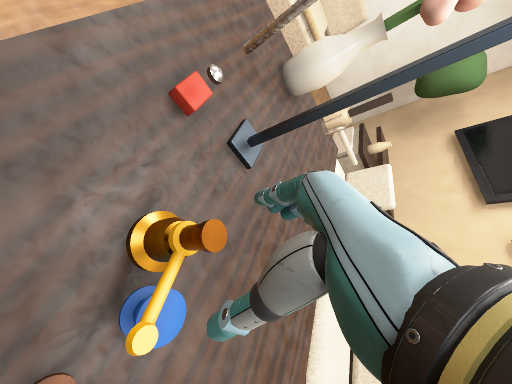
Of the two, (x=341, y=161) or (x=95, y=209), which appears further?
(x=341, y=161)

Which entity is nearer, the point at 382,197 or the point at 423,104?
the point at 382,197

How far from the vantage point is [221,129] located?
57.1 cm

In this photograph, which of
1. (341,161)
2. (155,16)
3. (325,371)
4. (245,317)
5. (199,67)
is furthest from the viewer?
(341,161)

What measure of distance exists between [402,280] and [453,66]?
3.598m

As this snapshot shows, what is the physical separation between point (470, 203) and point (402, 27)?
2.765 meters

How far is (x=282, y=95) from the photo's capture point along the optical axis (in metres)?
0.891

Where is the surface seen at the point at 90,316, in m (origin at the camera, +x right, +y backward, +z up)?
(-0.229, -0.298, -0.172)

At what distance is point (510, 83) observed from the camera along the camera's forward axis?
9.633 feet

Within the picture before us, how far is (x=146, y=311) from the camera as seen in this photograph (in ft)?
0.879

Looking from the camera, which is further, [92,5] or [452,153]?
[452,153]

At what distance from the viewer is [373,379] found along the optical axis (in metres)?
1.648

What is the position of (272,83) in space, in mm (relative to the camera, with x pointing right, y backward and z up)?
(65, -843, 424)

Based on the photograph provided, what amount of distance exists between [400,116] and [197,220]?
14.695ft

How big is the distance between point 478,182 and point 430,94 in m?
1.289

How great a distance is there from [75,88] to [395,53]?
4.517m

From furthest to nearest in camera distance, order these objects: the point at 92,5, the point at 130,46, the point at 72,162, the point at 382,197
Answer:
the point at 382,197, the point at 92,5, the point at 130,46, the point at 72,162

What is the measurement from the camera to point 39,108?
11.72 inches

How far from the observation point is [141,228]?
0.350 meters

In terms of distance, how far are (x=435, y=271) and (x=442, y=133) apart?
13.105ft

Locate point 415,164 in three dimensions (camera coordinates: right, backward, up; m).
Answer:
(2.163, -2.921, 0.373)

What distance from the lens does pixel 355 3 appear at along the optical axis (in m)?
2.776

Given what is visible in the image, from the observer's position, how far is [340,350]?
170.4 cm
